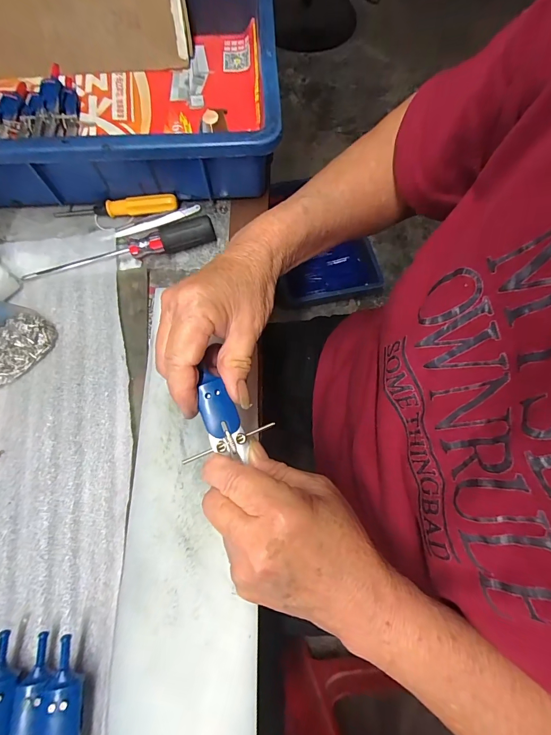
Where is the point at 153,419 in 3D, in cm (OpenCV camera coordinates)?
(-9.6, 4.1, 27.2)

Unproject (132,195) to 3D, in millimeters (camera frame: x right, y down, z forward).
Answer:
(-141, -169, 341)

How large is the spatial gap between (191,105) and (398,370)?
0.389m

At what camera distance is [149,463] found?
0.259m

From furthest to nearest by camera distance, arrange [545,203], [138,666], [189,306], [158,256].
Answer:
1. [158,256]
2. [138,666]
3. [189,306]
4. [545,203]

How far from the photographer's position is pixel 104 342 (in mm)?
297

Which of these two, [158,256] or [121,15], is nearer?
[158,256]

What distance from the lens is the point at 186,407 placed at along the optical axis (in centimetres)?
20.6

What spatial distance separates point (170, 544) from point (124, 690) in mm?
84

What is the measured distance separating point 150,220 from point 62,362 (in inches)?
6.32

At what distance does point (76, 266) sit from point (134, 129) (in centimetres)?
18.5

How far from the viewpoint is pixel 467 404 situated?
0.173 meters

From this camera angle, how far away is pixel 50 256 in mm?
328

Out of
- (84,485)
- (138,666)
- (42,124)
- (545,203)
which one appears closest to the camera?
(545,203)

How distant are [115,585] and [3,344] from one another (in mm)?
210

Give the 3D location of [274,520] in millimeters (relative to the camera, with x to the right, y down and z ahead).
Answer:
(-1, 72, 164)

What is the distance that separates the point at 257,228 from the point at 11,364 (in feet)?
0.760

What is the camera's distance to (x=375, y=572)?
179 millimetres

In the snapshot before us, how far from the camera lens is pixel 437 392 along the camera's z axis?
0.187m

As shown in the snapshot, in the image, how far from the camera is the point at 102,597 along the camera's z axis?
0.235 meters

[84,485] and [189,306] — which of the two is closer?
[189,306]

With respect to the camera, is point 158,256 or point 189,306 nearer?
point 189,306

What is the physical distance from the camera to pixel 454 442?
180 mm
